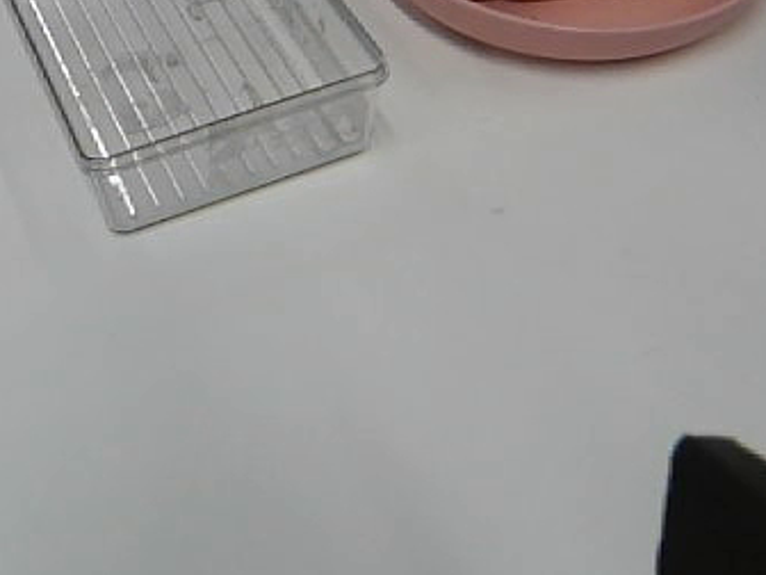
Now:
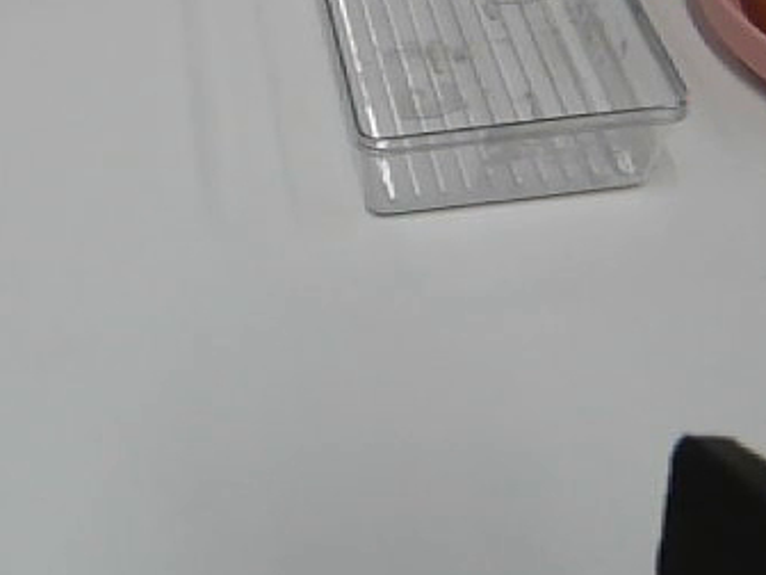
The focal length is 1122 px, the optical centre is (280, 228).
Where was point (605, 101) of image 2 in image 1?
[316, 77]
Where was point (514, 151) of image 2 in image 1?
[241, 143]
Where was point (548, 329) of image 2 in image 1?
[305, 305]
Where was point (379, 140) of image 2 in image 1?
[108, 159]
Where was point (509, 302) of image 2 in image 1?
[265, 288]
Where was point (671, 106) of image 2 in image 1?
[373, 70]
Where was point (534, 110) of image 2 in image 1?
[253, 99]
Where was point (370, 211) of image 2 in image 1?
[112, 230]
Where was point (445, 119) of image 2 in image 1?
[171, 126]
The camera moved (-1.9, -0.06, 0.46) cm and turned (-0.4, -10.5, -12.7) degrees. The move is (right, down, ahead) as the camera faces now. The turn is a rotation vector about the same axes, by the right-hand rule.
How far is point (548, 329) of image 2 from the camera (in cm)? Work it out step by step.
Match in image 1: (305, 305)
Lens distortion: small
Corrected for the turn = (305, 305) rotated by (0.4, 10.5, 12.7) degrees = (495, 325)
Shift in x = 495 - 548 = -53 px
Pixels from centre = 495 - 280 = 215 px
Depth = (focal length * move right - pixels from centre * move ahead) / shift = (1122 * (-1.9) - 215 * 0.46) / (-53) = (-2131.8 - 98.9) / (-53) = -2230.7 / (-53) = 42.1 cm
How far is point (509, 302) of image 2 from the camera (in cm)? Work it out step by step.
Match in image 1: (265, 288)
Lens distortion: small
Corrected for the turn = (265, 288) rotated by (0.4, 10.5, 12.7) degrees = (458, 299)
Shift in x = 458 - 509 = -51 px
Pixels from centre = 458 - 280 = 178 px
Depth = (focal length * move right - pixels from centre * move ahead) / shift = (1122 * (-1.9) - 178 * 0.46) / (-51) = (-2131.8 - 81.88) / (-51) = -2213.68 / (-51) = 43.4 cm
